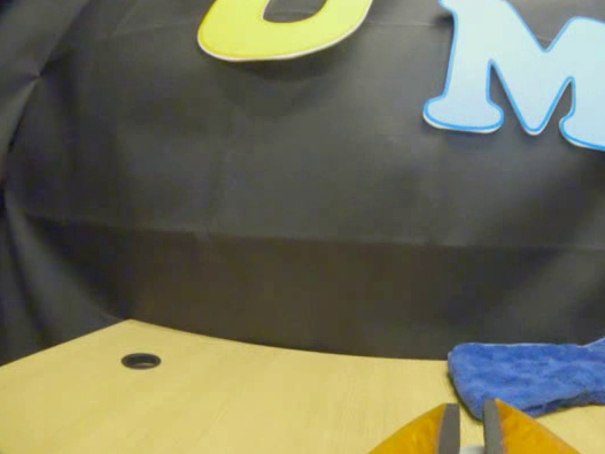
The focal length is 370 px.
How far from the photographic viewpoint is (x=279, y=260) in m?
0.547

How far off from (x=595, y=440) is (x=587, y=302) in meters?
0.310

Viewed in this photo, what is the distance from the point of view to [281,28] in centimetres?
54.6

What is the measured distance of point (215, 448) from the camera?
10.43 inches

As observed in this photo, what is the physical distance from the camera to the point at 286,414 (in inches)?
13.39

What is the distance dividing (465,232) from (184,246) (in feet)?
1.442

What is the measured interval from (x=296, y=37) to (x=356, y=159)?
261mm

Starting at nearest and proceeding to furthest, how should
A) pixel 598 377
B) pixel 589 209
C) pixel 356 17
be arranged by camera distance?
pixel 598 377
pixel 589 209
pixel 356 17

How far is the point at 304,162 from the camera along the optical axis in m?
0.538

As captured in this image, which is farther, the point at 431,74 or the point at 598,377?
the point at 431,74

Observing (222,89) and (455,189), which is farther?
(222,89)

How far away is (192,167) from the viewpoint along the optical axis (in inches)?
22.56

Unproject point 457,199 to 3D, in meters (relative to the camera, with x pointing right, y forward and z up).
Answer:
(0.218, 0.486, 0.047)

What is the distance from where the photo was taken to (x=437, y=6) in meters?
0.504

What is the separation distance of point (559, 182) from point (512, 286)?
0.657ft

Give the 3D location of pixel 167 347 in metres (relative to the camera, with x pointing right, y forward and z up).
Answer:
(-0.229, 0.521, -0.194)

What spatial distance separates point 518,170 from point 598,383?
36.2 centimetres

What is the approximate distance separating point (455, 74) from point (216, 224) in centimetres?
44.8

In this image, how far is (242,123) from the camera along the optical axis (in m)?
0.560

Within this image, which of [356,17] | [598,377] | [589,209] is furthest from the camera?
[356,17]

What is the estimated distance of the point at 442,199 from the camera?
49.1 cm

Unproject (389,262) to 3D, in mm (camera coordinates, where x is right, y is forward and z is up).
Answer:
(123, 509, -58)
